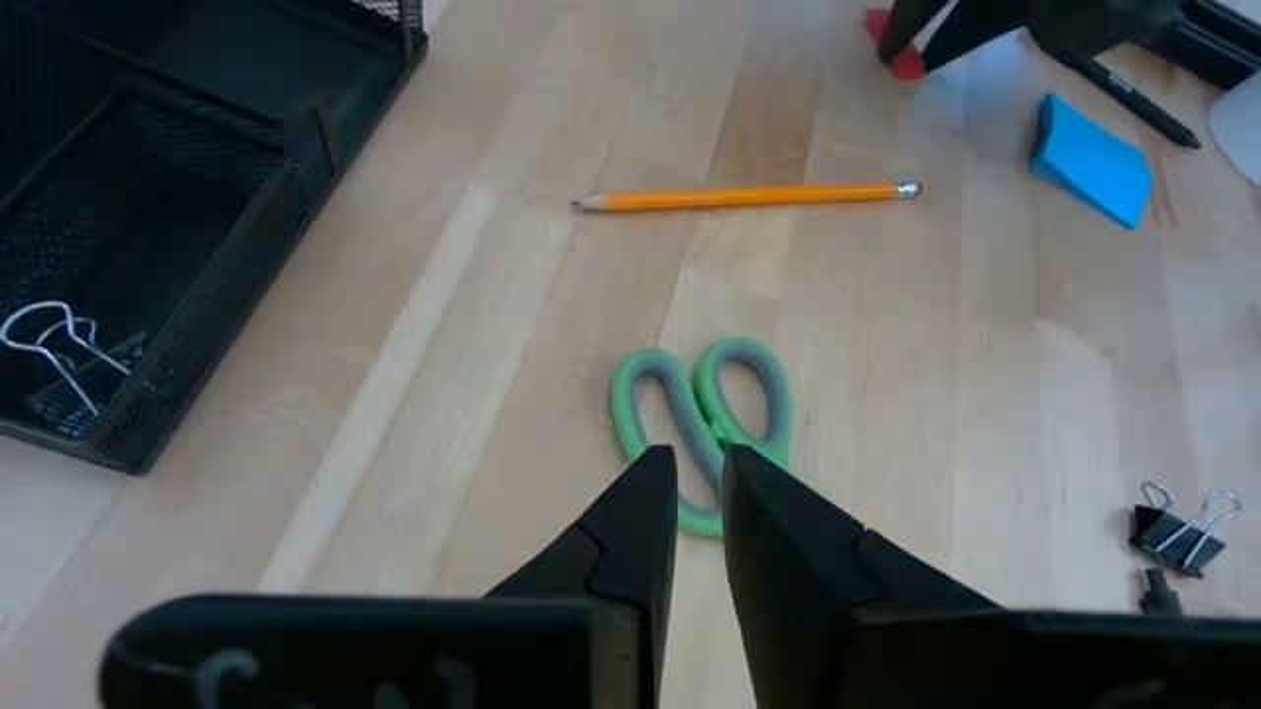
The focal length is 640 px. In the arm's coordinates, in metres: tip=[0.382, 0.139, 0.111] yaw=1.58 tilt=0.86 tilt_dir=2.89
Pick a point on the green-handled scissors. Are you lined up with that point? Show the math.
Green-handled scissors: at (704, 402)
Going straight down, the gripper lands at: (566, 576)
Offset right in the image ≈ 0.049 m
Offset up in the image ≈ 0.065 m
Image right, in the arm's axes = (cos(yaw), sin(yaw)) = (cos(1.58), sin(1.58)) = (-0.009, 1.000)
Image up, in the arm's axes = (-sin(yaw), cos(yaw)) = (-1.000, -0.009)
Move = offset right · image right + offset up · image up = 0.049 · (-0.009, 1.000) + 0.065 · (-1.000, -0.009) = (-0.065, 0.048) m
Target = tip + move = (0.382, 0.139) + (-0.065, 0.048) = (0.317, 0.187) m
Length of the move = √((-0.065)² + 0.048²) = 0.081 m
Lined up (within 0.02 m)? 0.081 ≥ 0.02, so no
